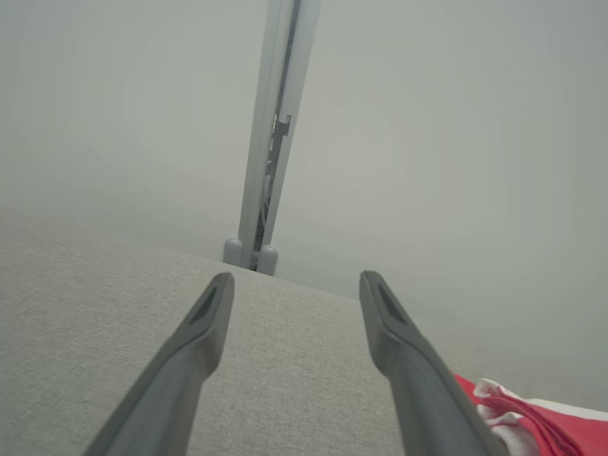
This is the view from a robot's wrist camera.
Checking: how far is point [562, 262] from my camera right now? Answer in cm. Reply in plain English.

The distance from the camera to point [562, 262] is 56.9 centimetres.

Tell me the distance from the viewpoint to point [45, 270]. Answer in cm. Reply in plain English.

Point [45, 270] appears at a camera distance of 27.0 centimetres.

What depth does the camera see point [554, 92] at? Answer in cm. Reply in plain English.

In camera coordinates, point [554, 92] has a depth of 47.4 centimetres.

Find the distance between point [524, 304] and the camera. Answer in cm. Reply in plain English.

Relative to the camera, point [524, 304] sits at a depth of 61.3 centimetres.

Can you tell how far point [342, 268] is from the camera? Answer in cm. Reply in plain English.

From the viewpoint of this photo, point [342, 268] is 66.0 centimetres away.

How far does point [42, 203] lie from the point of view of this shot? Answer in cm. Reply in plain English.

The camera depth at point [42, 203] is 70.5 centimetres.

Please report the distance between the lens and point [394, 237]. Answer in cm. Reply in plain English.

Relative to the camera, point [394, 237] sits at a depth of 61.0 centimetres.

need distance point [562, 262] to point [394, 237]
Answer in cm. Reply in plain English.

The distance separating point [562, 262] and point [394, 237] is roughly 30.0 centimetres.

